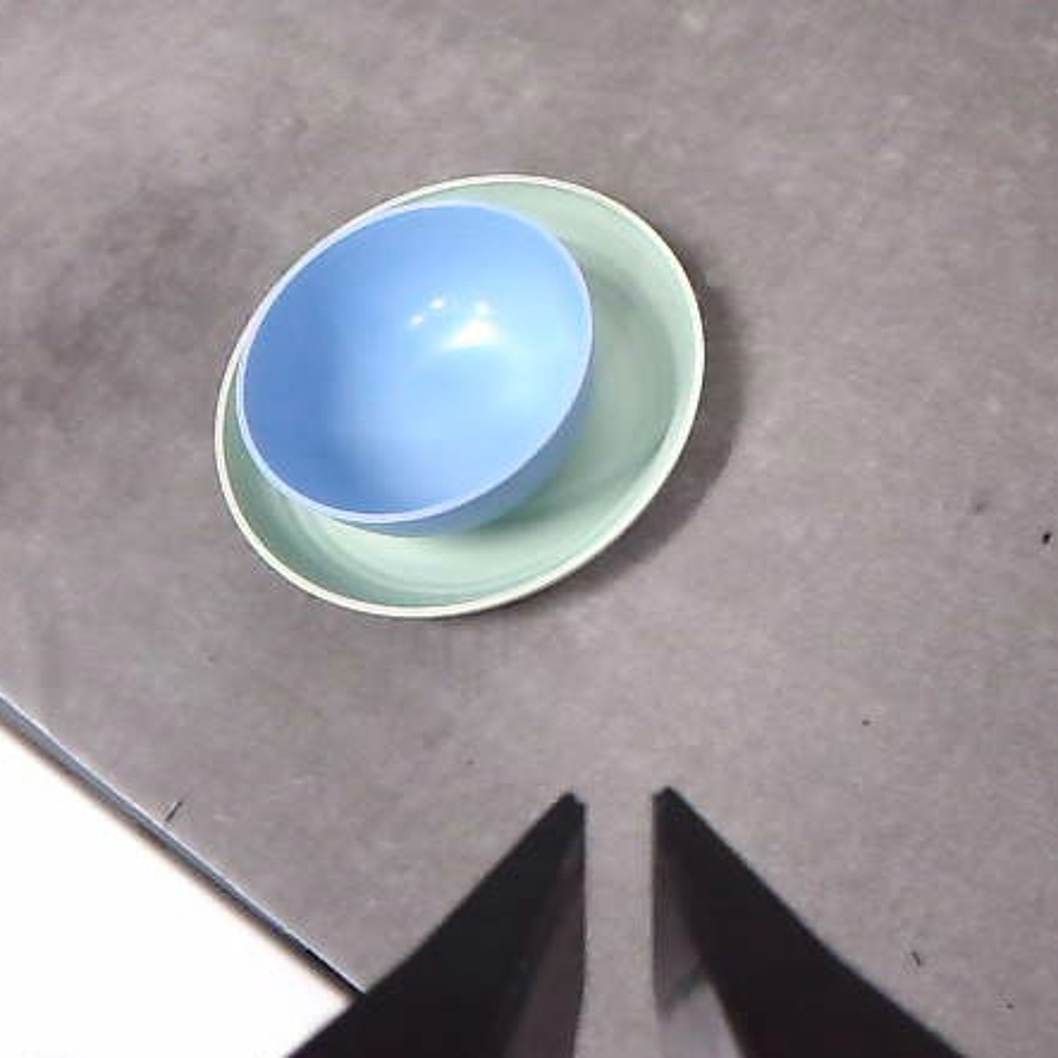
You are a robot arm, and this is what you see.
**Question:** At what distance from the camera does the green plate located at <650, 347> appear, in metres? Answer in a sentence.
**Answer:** The z-distance from the camera to the green plate located at <650, 347> is 0.426 m.

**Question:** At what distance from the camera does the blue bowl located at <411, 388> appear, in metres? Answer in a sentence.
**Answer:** The z-distance from the camera to the blue bowl located at <411, 388> is 0.440 m.

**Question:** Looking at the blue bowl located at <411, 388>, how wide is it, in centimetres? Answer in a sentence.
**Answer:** From the image, the width of the blue bowl located at <411, 388> is estimated at 12.8 cm.

